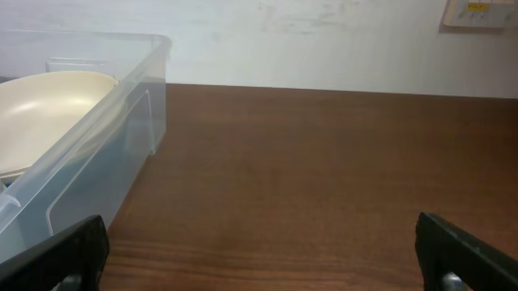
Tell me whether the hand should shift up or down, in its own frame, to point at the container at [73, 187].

It's down in the gripper's frame.

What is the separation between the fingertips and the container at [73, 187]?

About 181 millimetres straight-line.

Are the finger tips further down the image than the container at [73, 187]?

Yes.

